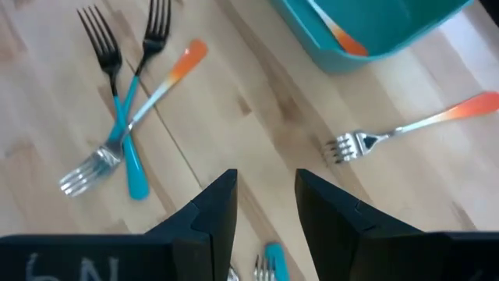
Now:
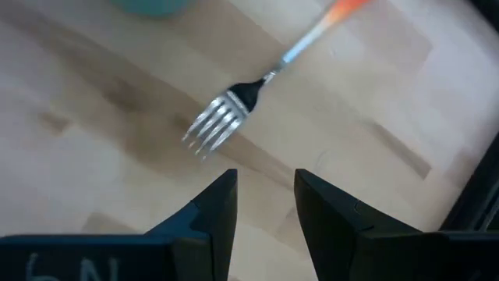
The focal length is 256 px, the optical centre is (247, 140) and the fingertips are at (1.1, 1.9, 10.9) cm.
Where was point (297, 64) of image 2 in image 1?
[409, 136]
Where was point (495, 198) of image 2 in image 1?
out of view
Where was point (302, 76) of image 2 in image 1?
[409, 146]
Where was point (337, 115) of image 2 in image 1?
[428, 185]
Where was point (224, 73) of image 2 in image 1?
[355, 121]
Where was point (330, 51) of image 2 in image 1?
[440, 136]
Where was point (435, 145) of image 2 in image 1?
out of view
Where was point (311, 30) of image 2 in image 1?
[428, 117]
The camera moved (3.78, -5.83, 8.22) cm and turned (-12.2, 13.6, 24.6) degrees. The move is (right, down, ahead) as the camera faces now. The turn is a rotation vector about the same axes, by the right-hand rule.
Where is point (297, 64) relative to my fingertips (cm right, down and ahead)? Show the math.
In image 1: (409, 136)
Lens distortion: small
Corrected for the turn = (409, 136) rotated by (12.2, -13.6, -24.6) degrees = (315, 33)
Shift in y = 33 - 64 = -31 px
Pixels from centre = 33 - 140 = -107 px
Depth = (focal length * move down - pixels from centre * move ahead) / shift = (256 * (-5.83) - (-107) * 8.22) / (-31) = (-1492.48 - (-879.54)) / (-31) = -612.94 / (-31) = 19.8 cm
Right of the camera = (x - centre x) * depth / focal length = (297 - 247) * 19.8 / 256 = 3.9 cm
Down from the camera = (y - centre y) * depth / focal length = (64 - 140) * 19.8 / 256 = -5.9 cm
From the fingertips = (right, down, depth) - fingertips = (3.9, -5.9, 19.8) - (1.1, 1.9, 10.9) = (2.8, -7.8, 8.9) cm
Between the fingers? no
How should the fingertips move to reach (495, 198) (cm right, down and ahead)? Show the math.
In image 1: out of view, so can't triangulate
Estimated depth ~ 24.3 cm
Right of the camera ~ 23.9 cm
Down from the camera ~ 5.6 cm
From the fingertips = (right, down, depth) - fingertips = (23.9, 5.6, 24.3) - (1.1, 1.9, 10.9) = (22.8, 3.7, 13.4) cm
Between the fingers? no
